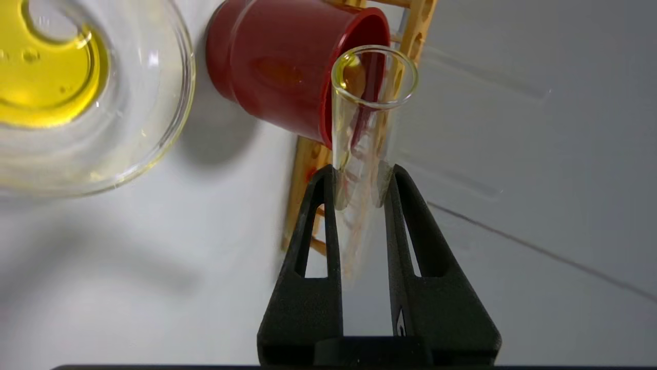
farther from lens, the point at (x=184, y=81) or the point at (x=25, y=32): the point at (x=184, y=81)
the point at (x=127, y=261) z distance from camera: 0.208 m
the point at (x=130, y=305) camera range: 0.225 m
the point at (x=527, y=341) compared to the point at (x=581, y=135), nearer: the point at (x=581, y=135)
measured depth of the point at (x=207, y=345): 0.337 m
